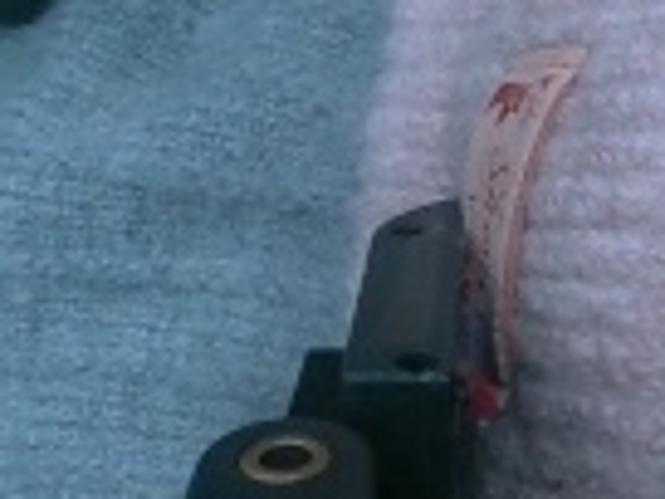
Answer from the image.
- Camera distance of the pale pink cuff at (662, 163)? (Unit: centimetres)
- In camera coordinates, the pale pink cuff at (662, 163) has a depth of 8.8 cm.
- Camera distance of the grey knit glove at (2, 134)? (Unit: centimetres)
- In camera coordinates, the grey knit glove at (2, 134) has a depth of 13.7 cm.
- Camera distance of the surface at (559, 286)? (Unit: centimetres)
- In camera coordinates, the surface at (559, 286) has a depth of 9.0 cm.
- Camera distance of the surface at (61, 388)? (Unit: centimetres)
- In camera coordinates, the surface at (61, 388) has a depth of 12.1 cm.
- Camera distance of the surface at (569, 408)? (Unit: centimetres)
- In camera coordinates, the surface at (569, 408) has a depth of 8.7 cm.
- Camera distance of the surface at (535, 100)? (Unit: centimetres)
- In camera coordinates, the surface at (535, 100) has a depth of 9.9 cm.
